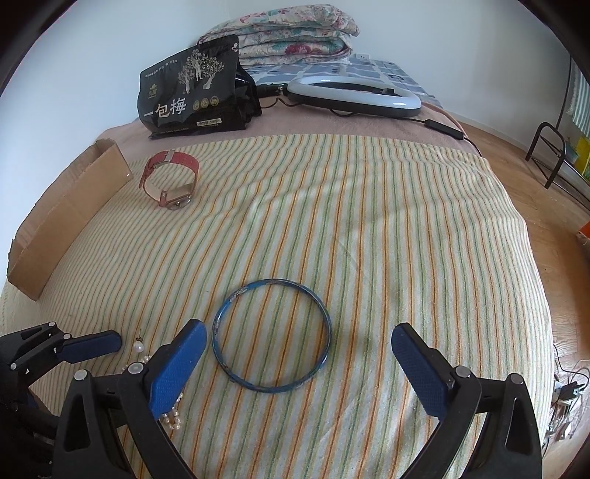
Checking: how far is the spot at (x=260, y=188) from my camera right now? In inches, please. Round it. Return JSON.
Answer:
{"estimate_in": 8}
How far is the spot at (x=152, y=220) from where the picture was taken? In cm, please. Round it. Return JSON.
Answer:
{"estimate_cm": 19}
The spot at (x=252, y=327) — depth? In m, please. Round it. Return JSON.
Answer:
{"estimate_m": 0.13}
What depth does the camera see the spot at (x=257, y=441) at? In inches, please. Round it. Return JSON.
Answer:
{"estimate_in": 4}
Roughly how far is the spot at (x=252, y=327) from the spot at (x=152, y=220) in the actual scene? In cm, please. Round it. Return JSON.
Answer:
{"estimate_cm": 15}
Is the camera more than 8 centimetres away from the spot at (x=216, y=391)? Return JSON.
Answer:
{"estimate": true}
